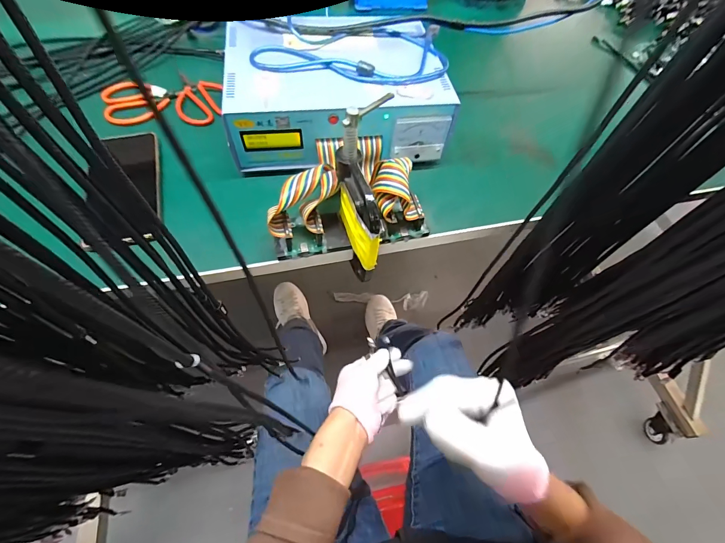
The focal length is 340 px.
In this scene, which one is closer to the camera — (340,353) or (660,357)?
(660,357)

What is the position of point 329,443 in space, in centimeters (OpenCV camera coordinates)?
(-3.4, 17.6, 34.8)

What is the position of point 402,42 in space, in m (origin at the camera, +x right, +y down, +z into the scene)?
(0.049, -0.284, 0.422)

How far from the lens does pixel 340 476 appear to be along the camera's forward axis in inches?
13.25

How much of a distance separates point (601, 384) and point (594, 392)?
0.118 ft

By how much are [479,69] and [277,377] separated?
0.682 metres

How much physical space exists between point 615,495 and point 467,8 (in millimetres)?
1430

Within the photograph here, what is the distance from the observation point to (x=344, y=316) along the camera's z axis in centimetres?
116.6

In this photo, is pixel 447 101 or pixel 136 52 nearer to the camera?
pixel 447 101

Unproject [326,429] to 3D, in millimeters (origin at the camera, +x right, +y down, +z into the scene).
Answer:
(-38, 166, 358)

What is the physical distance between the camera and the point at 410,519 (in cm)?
45.0

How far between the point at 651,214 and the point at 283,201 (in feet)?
1.410

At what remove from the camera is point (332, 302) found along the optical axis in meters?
1.175

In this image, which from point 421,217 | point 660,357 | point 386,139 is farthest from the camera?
point 660,357

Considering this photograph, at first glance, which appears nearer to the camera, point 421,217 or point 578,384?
point 421,217

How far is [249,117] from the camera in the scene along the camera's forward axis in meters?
0.356

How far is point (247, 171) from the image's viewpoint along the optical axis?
41.4 centimetres

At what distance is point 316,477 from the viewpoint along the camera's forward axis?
32.3 cm

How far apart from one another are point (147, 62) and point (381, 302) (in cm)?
82.5

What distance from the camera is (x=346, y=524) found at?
1.357 ft

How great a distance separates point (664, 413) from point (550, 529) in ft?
3.193

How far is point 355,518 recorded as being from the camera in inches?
16.80

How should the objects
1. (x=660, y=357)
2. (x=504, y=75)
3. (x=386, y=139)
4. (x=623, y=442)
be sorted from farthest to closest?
(x=623, y=442)
(x=504, y=75)
(x=660, y=357)
(x=386, y=139)
